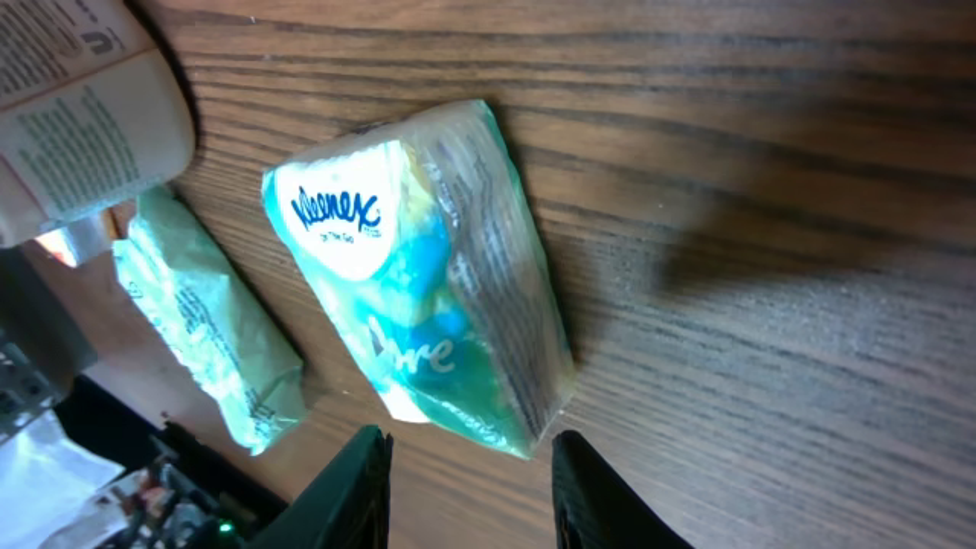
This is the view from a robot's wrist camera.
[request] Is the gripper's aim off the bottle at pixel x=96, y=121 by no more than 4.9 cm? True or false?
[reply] False
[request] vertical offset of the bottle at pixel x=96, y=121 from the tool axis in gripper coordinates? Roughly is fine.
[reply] Up by 5 cm
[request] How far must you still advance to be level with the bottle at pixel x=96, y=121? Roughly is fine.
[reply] 6 cm
